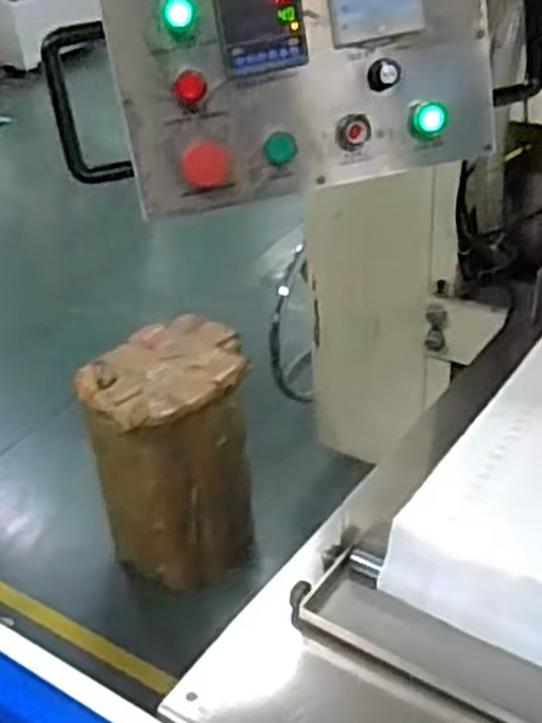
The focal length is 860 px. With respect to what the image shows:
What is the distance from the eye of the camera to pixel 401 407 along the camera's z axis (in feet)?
5.64

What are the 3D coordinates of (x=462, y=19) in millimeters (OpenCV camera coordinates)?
(172, -309, 783)

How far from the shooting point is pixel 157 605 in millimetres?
1794

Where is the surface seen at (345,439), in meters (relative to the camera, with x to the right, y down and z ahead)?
(0.160, 0.167, 1.845)

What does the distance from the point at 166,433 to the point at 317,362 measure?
14.92 inches

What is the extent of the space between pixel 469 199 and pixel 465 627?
788 millimetres

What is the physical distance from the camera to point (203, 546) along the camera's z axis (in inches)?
69.24

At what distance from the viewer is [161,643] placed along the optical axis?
1789 millimetres

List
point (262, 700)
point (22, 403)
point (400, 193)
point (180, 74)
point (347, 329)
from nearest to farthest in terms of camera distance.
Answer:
1. point (180, 74)
2. point (262, 700)
3. point (400, 193)
4. point (347, 329)
5. point (22, 403)

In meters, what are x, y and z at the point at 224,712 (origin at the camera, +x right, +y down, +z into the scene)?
(-0.044, 0.338, 0.820)

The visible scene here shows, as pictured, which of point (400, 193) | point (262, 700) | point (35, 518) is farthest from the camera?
point (35, 518)

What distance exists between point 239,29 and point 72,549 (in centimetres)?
165.2

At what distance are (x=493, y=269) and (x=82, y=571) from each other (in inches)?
49.45

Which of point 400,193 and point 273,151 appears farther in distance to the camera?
point 400,193

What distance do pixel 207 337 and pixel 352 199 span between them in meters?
0.44

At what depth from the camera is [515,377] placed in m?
1.17

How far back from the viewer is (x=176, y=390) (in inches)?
65.36

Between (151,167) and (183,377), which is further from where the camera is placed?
(183,377)

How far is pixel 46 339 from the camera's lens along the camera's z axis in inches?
111.45

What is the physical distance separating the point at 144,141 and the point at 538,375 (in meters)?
0.66

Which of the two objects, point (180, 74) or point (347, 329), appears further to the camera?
point (347, 329)

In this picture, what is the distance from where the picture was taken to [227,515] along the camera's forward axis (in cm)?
179.3

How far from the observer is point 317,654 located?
33.96 inches
